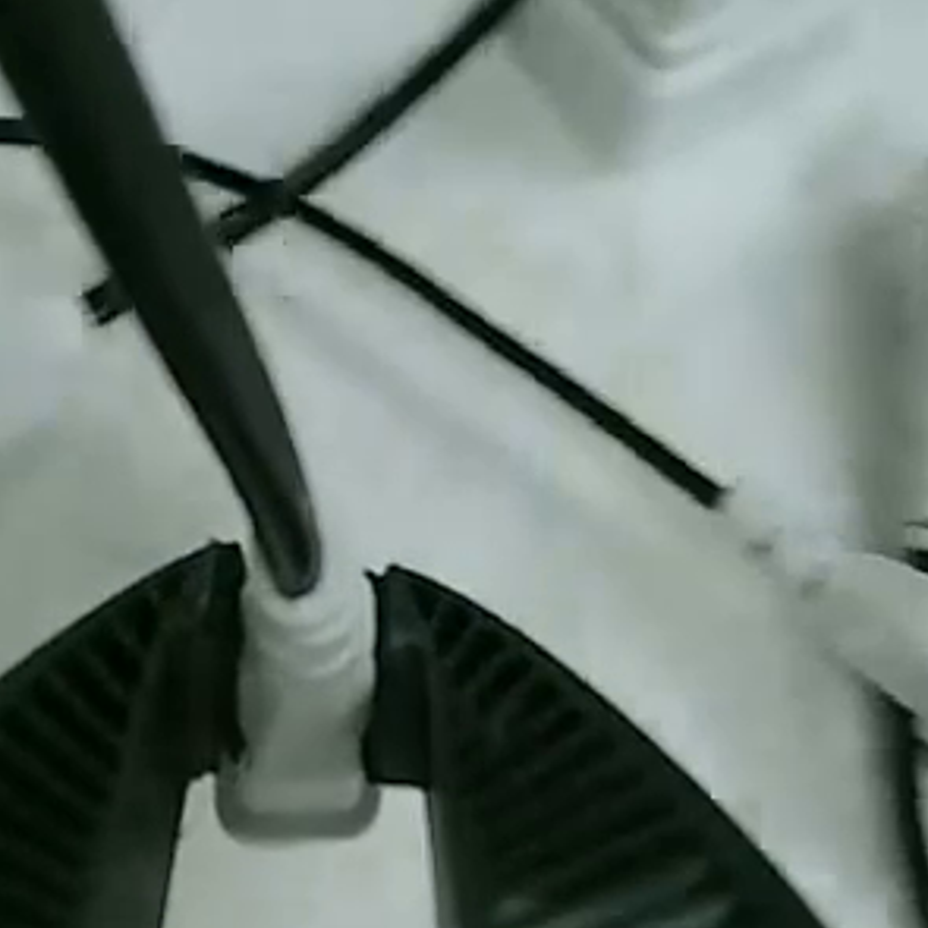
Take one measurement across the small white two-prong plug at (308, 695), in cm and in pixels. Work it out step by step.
True size ≈ 1.2 cm
Edges: (237, 695), (372, 695)
Size in pixels = 372 − 237 = 135 px
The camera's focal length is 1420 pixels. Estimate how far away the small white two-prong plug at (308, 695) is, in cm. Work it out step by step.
Depth = focal length × true size ÷ size in pixels = 1420 × 1.2 ÷ 135 = 12.6 cm
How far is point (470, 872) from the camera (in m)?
0.091
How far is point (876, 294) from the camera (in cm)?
21.8
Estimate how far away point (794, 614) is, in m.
0.194
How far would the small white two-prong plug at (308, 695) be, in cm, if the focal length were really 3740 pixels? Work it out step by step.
Depth = focal length × true size ÷ size in pixels = 3740 × 1.2 ÷ 135 = 33.2 cm
